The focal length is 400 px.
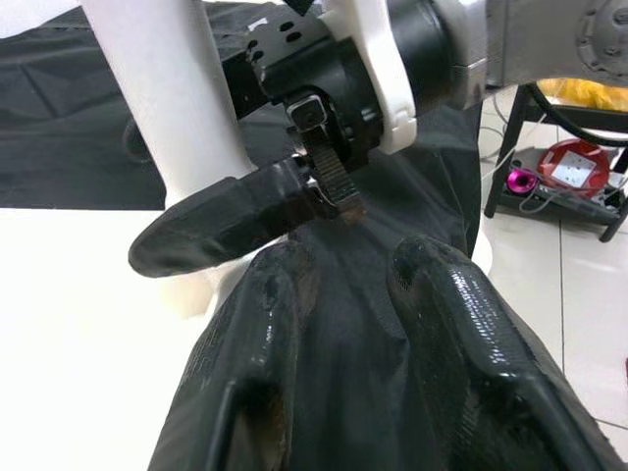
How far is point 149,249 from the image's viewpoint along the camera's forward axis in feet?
0.464

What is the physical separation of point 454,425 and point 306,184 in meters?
0.087

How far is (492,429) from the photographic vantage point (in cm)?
5.7

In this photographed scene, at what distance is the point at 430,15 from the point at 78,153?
0.835ft

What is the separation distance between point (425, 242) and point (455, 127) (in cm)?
22.4

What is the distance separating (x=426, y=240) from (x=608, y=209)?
1.125 m

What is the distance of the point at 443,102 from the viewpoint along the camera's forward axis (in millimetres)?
151

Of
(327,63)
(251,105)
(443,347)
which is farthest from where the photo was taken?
(251,105)

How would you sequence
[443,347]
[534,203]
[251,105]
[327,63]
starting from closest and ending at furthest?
1. [443,347]
2. [327,63]
3. [251,105]
4. [534,203]

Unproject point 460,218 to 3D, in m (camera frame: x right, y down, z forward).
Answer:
(0.083, -0.009, 0.235)

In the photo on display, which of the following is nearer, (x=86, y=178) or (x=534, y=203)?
(x=86, y=178)

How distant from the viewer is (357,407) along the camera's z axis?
0.516ft

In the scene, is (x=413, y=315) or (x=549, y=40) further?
(x=549, y=40)

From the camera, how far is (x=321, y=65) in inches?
5.05

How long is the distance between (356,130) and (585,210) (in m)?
1.073

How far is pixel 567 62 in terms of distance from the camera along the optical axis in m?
0.136

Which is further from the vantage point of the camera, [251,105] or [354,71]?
[251,105]

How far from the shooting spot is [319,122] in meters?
0.132

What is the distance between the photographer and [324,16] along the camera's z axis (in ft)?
0.427

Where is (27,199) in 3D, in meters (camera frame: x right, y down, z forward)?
(-0.181, -0.021, 0.250)

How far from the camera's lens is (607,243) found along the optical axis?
984 millimetres

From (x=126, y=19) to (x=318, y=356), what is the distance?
5.70 inches

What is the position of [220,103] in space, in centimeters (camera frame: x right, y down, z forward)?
(-3.7, -5.0, 15.5)
